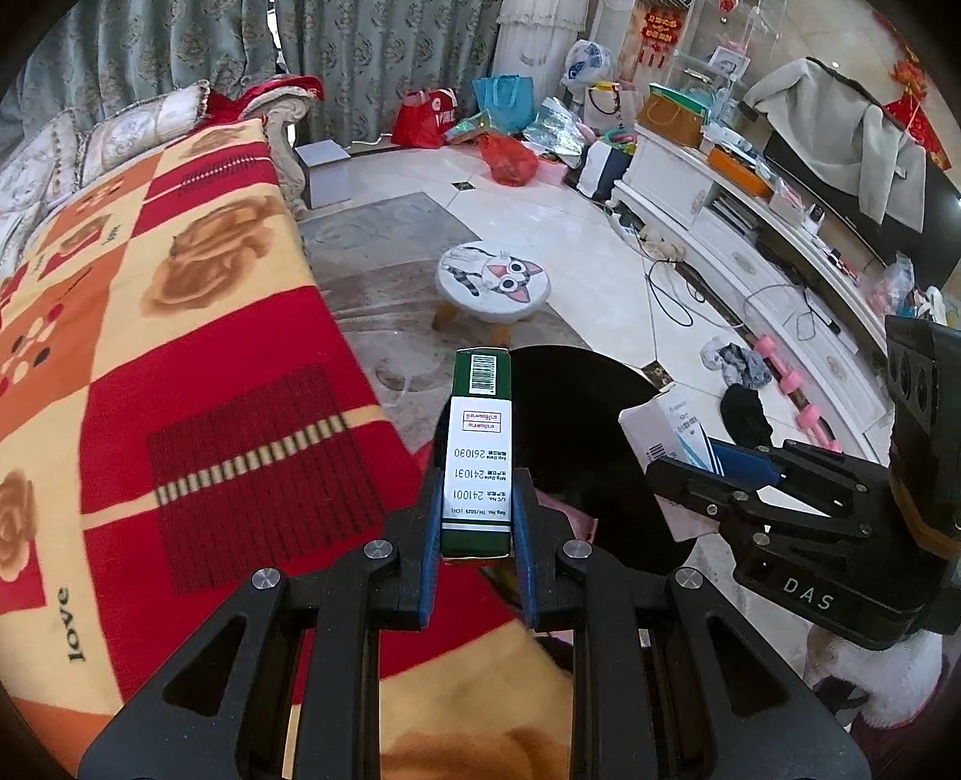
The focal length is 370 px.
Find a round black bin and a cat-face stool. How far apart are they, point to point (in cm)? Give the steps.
Round black bin: pixel (589, 420), depth ≈ 31.4 cm
Cat-face stool: pixel (493, 285), depth ≈ 79.4 cm
Gap across the image ≈ 26.7 cm
Depth gap = 79.4 − 31.4 = 48.0 cm
Distance = √(gap across the image² + depth gap²) = √(26.7² + 48.0²) = 54.9 cm
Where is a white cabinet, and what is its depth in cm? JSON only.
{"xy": [739, 240], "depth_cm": 105.6}
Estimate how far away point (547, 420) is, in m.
0.32
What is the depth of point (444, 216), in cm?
125.0
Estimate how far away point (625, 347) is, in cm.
99.8
